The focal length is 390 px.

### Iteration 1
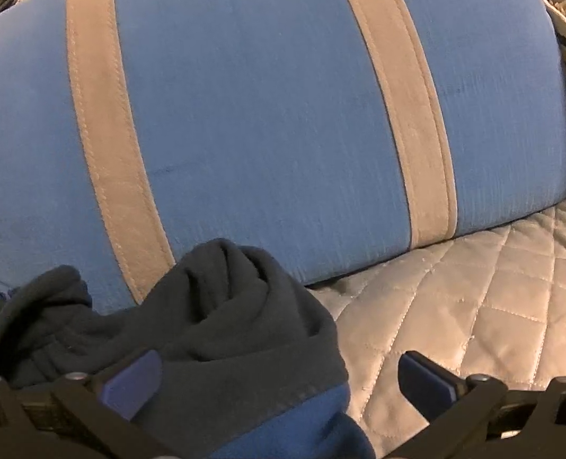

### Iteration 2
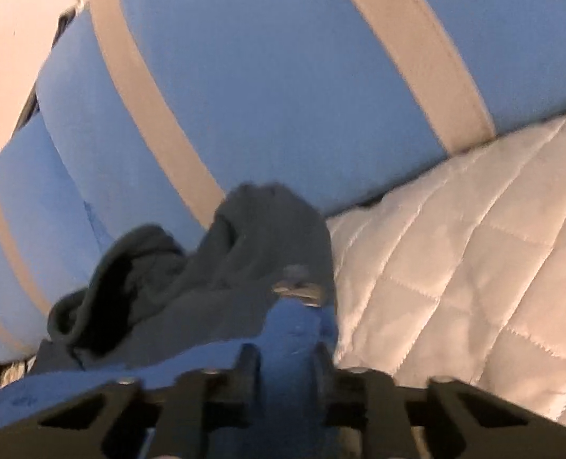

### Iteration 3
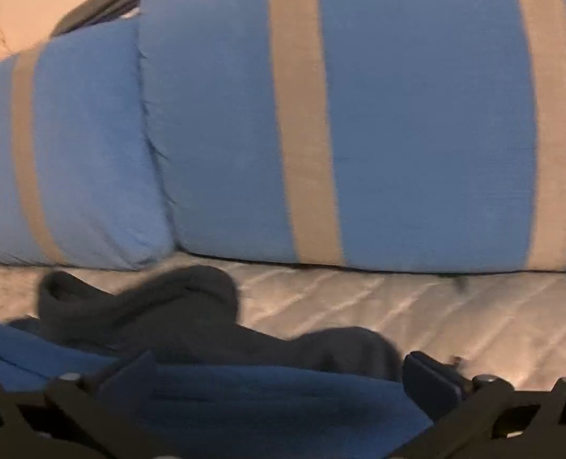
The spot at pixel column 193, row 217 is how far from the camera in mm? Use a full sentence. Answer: The distance between the lens and the spot at pixel column 193, row 217 is 419 mm.
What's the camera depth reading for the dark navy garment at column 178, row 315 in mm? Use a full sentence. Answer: In this image, the depth of the dark navy garment at column 178, row 315 is roughly 310 mm.
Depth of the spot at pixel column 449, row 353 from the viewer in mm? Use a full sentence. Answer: The camera's distance to the spot at pixel column 449, row 353 comes out to 282 mm.
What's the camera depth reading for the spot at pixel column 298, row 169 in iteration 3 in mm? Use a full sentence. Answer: Seen from the camera, the spot at pixel column 298, row 169 in iteration 3 lies at a depth of 350 mm.
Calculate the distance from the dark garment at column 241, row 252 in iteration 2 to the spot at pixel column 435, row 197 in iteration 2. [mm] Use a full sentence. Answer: Going straight from the dark garment at column 241, row 252 in iteration 2 to the spot at pixel column 435, row 197 in iteration 2 covers 134 mm.
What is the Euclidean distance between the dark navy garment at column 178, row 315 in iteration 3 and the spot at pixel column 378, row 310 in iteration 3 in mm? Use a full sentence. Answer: As the crow flies, the dark navy garment at column 178, row 315 in iteration 3 to the spot at pixel column 378, row 310 in iteration 3 is 177 mm.
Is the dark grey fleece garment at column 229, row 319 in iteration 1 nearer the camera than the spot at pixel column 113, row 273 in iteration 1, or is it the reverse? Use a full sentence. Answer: Looking at the dark grey fleece garment at column 229, row 319 in iteration 1 and the spot at pixel column 113, row 273 in iteration 1, the camera sits closer to the dark grey fleece garment at column 229, row 319 in iteration 1.
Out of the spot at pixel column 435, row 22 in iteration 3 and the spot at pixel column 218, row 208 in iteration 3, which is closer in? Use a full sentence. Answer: Measured from the camera, the closer of the spot at pixel column 435, row 22 in iteration 3 and the spot at pixel column 218, row 208 in iteration 3 is the spot at pixel column 435, row 22 in iteration 3.
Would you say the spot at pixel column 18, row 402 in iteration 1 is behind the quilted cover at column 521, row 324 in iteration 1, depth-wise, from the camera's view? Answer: No.
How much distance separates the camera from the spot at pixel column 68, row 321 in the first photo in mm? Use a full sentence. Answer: The depth at the spot at pixel column 68, row 321 in the first photo is 236 mm.
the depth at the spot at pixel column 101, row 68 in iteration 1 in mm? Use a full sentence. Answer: The spot at pixel column 101, row 68 in iteration 1 appears at a camera distance of 255 mm.
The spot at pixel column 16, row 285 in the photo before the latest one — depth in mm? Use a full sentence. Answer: The depth at the spot at pixel column 16, row 285 in the photo before the latest one is 528 mm.
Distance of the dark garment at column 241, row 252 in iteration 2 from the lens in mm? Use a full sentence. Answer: Relative to the camera, the dark garment at column 241, row 252 in iteration 2 sits at a depth of 268 mm.
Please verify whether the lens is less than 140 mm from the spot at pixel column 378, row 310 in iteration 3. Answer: No.
